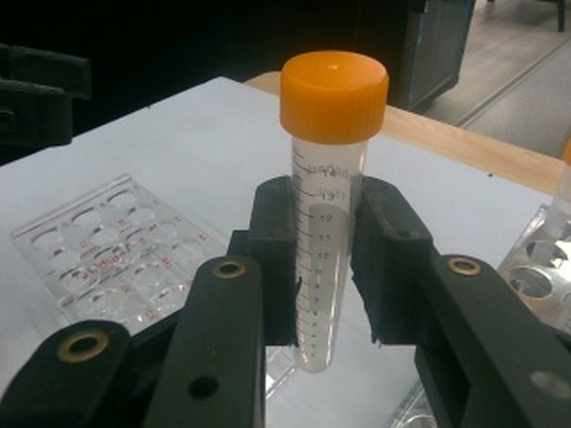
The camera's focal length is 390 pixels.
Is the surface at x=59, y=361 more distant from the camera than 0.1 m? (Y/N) N
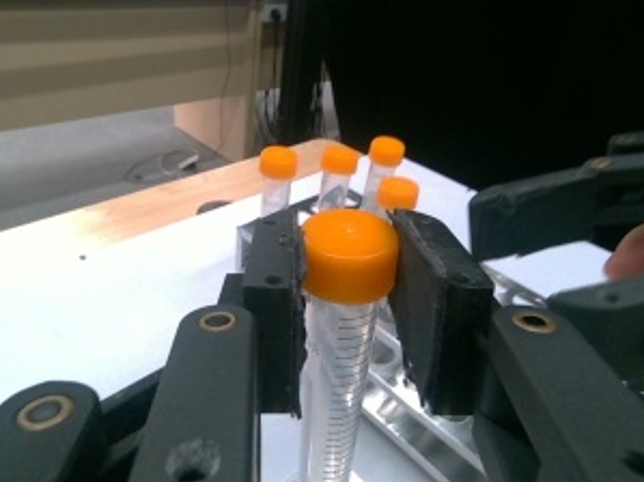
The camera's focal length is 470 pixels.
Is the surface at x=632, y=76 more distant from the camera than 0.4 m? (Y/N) Y
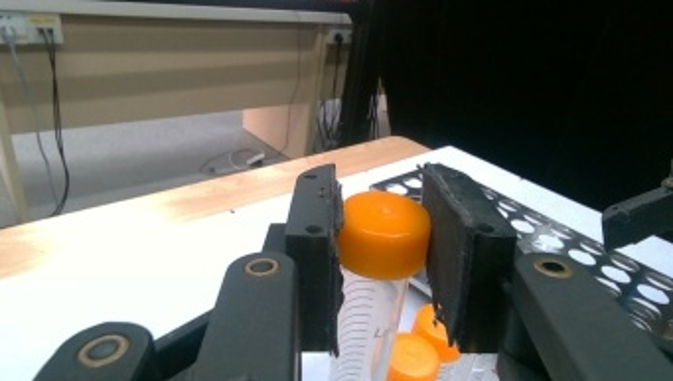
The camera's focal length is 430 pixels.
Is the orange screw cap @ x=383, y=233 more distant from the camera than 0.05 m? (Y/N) Y
